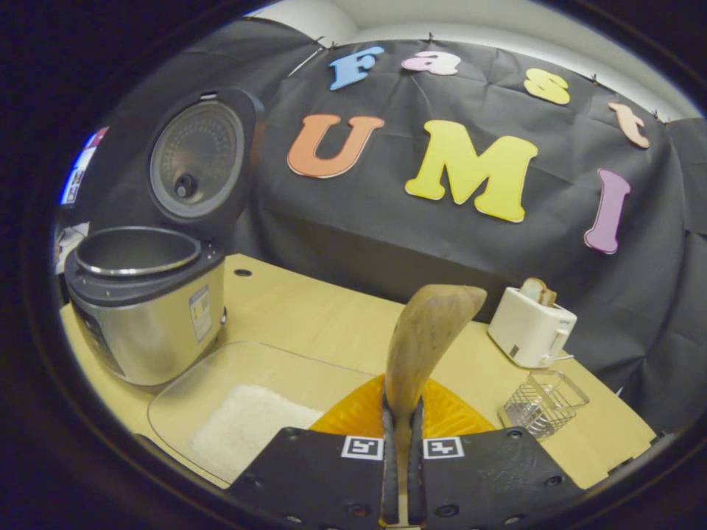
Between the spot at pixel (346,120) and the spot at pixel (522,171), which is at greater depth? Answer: spot at pixel (346,120)
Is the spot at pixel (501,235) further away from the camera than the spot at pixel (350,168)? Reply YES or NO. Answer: NO
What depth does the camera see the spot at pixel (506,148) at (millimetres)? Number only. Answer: 533
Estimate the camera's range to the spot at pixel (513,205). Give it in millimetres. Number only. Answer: 545
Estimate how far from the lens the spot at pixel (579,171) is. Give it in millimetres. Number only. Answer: 431
